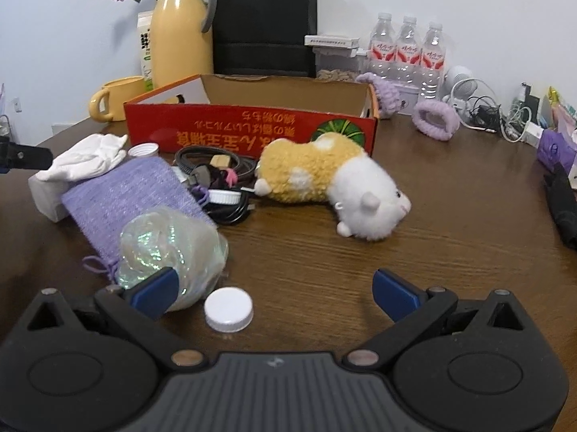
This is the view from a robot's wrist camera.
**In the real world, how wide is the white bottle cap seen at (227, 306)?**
0.029 m.

